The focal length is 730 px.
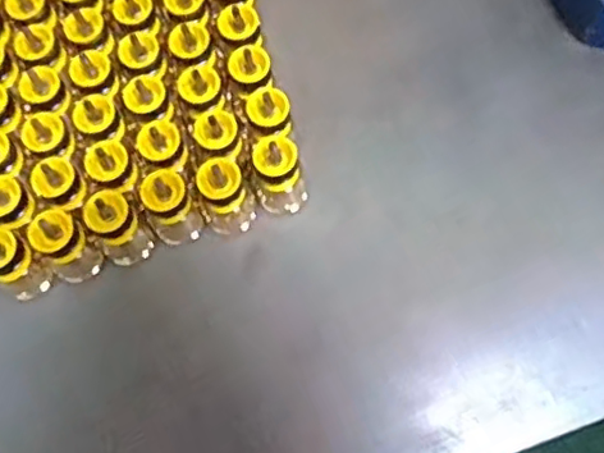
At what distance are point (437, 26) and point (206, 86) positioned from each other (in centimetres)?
16.7

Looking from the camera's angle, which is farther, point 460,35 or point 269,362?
point 460,35

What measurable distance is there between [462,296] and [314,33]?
0.201 m

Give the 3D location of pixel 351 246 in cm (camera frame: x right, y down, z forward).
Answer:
(2.9, 1.1, 43.8)

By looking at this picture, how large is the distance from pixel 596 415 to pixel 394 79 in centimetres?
23.0

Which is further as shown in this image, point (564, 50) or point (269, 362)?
point (564, 50)

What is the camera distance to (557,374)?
415 mm

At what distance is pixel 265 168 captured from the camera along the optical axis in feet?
1.349

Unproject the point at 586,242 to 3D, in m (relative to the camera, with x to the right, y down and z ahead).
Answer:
(0.169, 0.009, 0.440)

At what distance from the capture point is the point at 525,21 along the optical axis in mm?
484

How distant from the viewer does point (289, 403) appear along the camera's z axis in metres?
0.415

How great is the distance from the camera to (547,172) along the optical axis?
17.60 inches

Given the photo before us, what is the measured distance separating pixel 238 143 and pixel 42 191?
4.54 inches

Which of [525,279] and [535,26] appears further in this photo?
[535,26]

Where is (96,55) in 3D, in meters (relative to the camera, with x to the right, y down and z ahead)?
(-0.125, -0.104, 0.433)

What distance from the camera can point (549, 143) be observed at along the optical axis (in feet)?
1.479

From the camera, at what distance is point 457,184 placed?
44.5cm

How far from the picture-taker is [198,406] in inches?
16.59

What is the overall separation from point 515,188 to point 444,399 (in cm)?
13.4

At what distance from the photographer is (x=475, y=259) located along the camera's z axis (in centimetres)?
43.2

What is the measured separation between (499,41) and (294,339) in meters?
0.237
